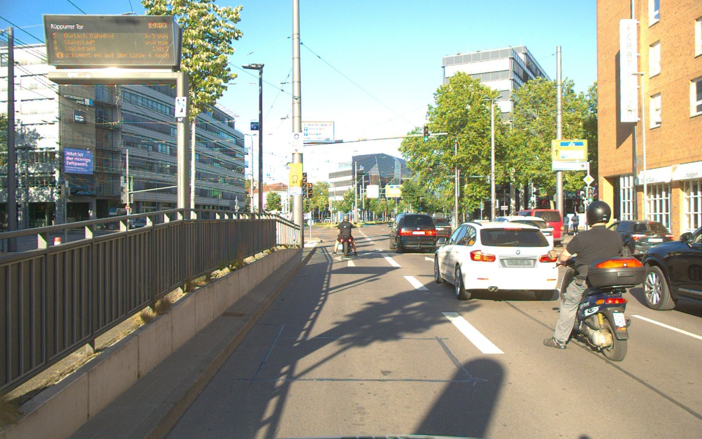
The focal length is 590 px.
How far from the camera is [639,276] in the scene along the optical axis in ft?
20.2

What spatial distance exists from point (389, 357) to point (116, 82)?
4.79 m

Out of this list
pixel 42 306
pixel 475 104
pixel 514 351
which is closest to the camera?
pixel 42 306

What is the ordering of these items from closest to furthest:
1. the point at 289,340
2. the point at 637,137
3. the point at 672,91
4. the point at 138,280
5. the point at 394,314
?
the point at 138,280
the point at 289,340
the point at 394,314
the point at 672,91
the point at 637,137

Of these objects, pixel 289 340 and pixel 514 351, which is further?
pixel 289 340

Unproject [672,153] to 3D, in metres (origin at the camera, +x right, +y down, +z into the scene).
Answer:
(16.78, -3.19, 31.38)

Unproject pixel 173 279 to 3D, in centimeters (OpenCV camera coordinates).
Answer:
(-198, 66, 637)

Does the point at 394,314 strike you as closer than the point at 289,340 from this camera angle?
No

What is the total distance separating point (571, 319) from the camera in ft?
23.2

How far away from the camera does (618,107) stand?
3769cm

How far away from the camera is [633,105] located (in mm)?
34694

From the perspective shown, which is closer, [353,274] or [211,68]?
[211,68]

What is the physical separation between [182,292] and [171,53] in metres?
2.99

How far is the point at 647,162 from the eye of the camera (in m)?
33.9

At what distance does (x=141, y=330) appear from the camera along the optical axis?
5.26 meters

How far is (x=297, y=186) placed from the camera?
78.0 ft

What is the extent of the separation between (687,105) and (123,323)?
104 ft

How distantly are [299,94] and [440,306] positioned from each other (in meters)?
18.5

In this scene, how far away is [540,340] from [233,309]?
4530 millimetres

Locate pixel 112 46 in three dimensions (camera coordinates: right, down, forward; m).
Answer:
(-3.15, -2.08, 7.61)

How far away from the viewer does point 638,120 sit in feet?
114

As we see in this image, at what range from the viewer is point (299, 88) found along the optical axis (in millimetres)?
27268

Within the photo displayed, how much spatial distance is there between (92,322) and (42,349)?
2.38ft
